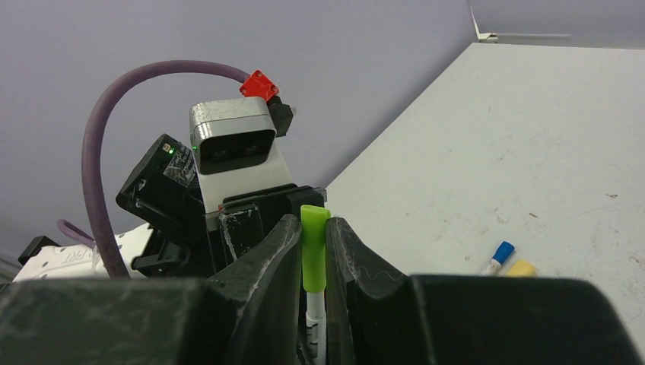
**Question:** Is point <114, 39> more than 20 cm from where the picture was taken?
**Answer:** yes

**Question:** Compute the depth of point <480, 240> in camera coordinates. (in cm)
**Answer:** The range from the camera to point <480, 240> is 49 cm.

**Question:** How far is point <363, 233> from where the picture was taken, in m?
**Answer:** The distance from the camera to point <363, 233> is 0.62 m.

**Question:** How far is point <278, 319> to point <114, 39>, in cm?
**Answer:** distance from point <278, 319> to point <114, 39> is roughly 59 cm

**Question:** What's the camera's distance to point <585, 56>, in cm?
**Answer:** Looking through the camera, point <585, 56> is about 59 cm away.

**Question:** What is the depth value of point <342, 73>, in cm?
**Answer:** Measured from the camera, point <342, 73> is 71 cm away.

